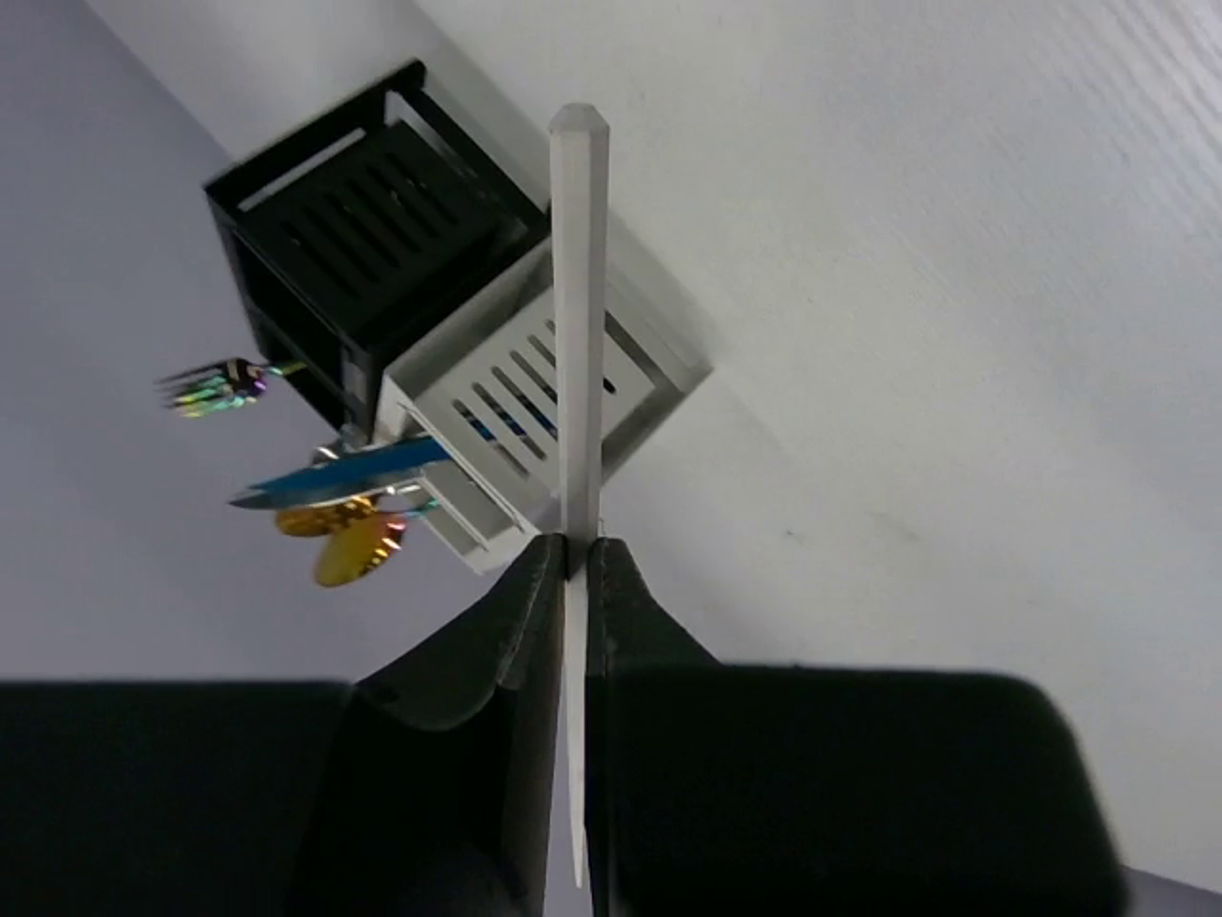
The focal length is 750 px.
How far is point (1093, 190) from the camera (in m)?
0.208
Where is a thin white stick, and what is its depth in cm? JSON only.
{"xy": [579, 128], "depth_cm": 9.1}
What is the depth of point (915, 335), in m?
0.285
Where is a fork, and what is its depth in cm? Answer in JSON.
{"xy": [231, 383], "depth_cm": 48.6}
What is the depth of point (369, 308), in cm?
34.5
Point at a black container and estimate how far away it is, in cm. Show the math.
Pixel: (367, 224)
Endpoints: (285, 138), (436, 323)
Size in the image = √((436 − 285)² + (323 − 138)²) = 239 px
Physical size ≈ 11.0 cm
Depth = focal length × physical size / size in the image = 750 × 11.0 / 239 = 34.5 cm
